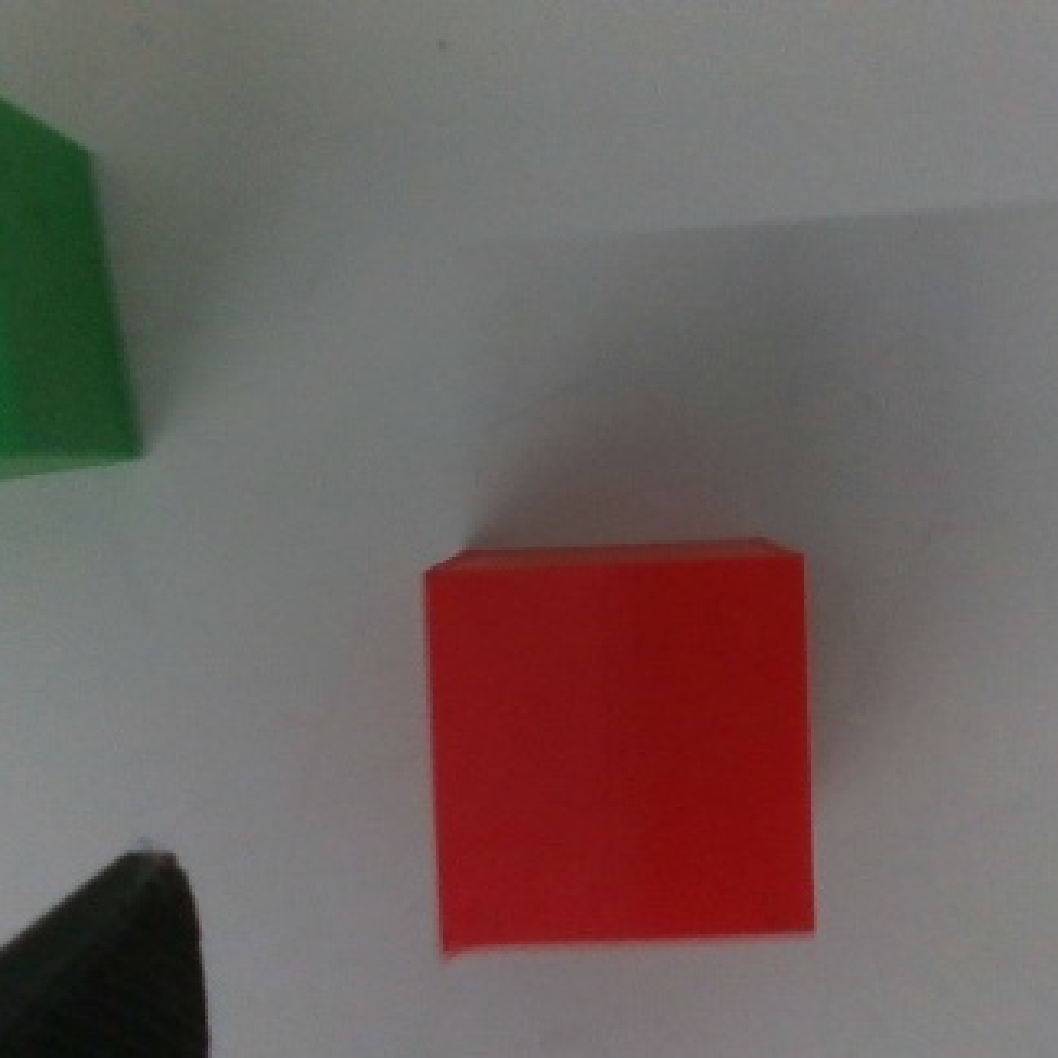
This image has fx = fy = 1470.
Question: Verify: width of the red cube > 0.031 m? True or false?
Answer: True

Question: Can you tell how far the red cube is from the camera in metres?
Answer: 0.185 m

